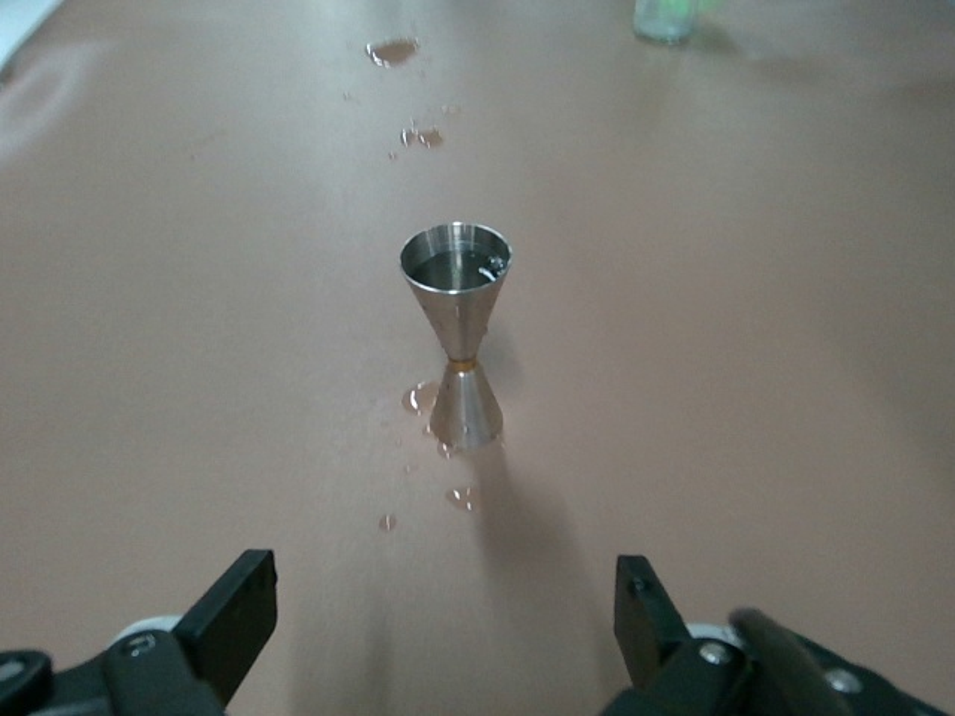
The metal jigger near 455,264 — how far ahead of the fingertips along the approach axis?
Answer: About 9.5cm along the axis.
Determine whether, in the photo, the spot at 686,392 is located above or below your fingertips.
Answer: The spot at 686,392 appears above the fingertips in the photo.
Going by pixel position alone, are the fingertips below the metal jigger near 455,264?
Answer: Yes.
